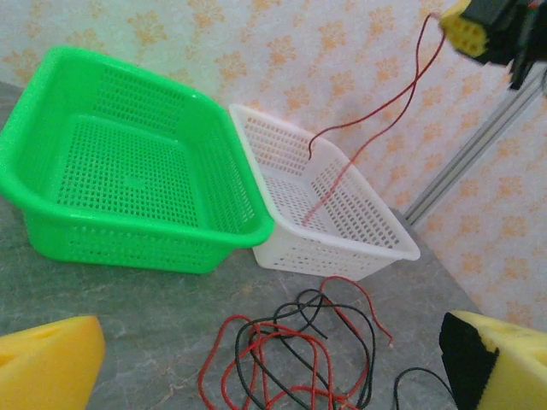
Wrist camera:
* **point (159, 153) observed depth (meters):** 0.550
* **Distance (point (34, 395), point (439, 393)) (meters):** 0.509
* **point (50, 155)-to-point (450, 106) depth gap (meters):** 0.370
* **point (338, 64) depth estimate (meters):** 0.631
* **nearest pick (point (34, 395), point (36, 108)):** point (34, 395)
